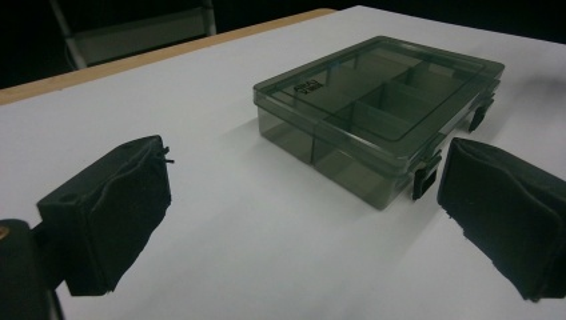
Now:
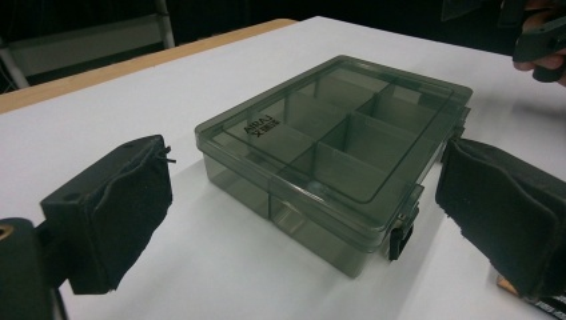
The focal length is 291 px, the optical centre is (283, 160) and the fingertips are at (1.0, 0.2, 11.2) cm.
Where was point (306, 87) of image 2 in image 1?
[347, 61]
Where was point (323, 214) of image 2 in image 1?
[357, 148]
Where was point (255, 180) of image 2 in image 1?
[302, 126]
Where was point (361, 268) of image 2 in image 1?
[388, 202]
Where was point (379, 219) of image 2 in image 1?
[405, 152]
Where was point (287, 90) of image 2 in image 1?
[331, 61]
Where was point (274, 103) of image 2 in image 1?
[320, 72]
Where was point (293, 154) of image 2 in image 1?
[335, 107]
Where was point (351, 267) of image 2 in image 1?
[379, 199]
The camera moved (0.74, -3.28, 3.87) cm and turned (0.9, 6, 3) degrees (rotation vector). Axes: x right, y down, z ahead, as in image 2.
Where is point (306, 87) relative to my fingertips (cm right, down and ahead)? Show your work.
Same point in image 1: (347, 61)
Lens distortion: small
Corrected for the turn = (347, 61) rotated by (-0.9, -6, -3) degrees = (310, 65)
Parallax in y = 65 - 87 = -22 px
Pixels from centre = 65 - 160 = -95 px
Depth = (focal length · move down - pixels from centre · move ahead) / parallax = (291 · (-3.28) - (-95) · 3.87) / (-22) = (-954.48 - (-367.65)) / (-22) = -586.83 / (-22) = 26.7 cm
Right of the camera = (x - centre x) · depth / focal length = (306 - 283) · 26.7 / 291 = 2.1 cm
Down from the camera = (y - centre y) · depth / focal length = (87 - 160) · 26.7 / 291 = -6.7 cm
Offset = (right, down, depth) - fingertips = (2.1, -6.7, 26.7) - (1.0, 0.2, 11.2) = (1.1, -6.9, 15.5) cm
Would the fingertips close on that exact spot? no
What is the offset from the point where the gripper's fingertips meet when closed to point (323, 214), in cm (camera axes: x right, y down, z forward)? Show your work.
Same point in image 1: (357, 148)
Lens distortion: small
Corrected for the turn = (357, 148) rotated by (-0.9, -6, -3) degrees = (325, 150)
Parallax in y = 150 - 214 = -64 px
Pixels from centre = 150 - 160 = -10 px
Depth = (focal length · move down - pixels from centre · move ahead) / parallax = (291 · (-3.28) - (-10) · 3.87) / (-64) = (-954.48 - (-38.7)) / (-64) = -915.78 / (-64) = 14.3 cm
Right of the camera = (x - centre x) · depth / focal length = (323 - 283) · 14.3 / 291 = 2.0 cm
Down from the camera = (y - centre y) · depth / focal length = (214 - 160) · 14.3 / 291 = 2.7 cm
Offset = (right, down, depth) - fingertips = (2.0, 2.7, 14.3) - (1.0, 0.2, 11.2) = (1.0, 2.5, 3.1) cm
Would the fingertips close on that exact spot? no
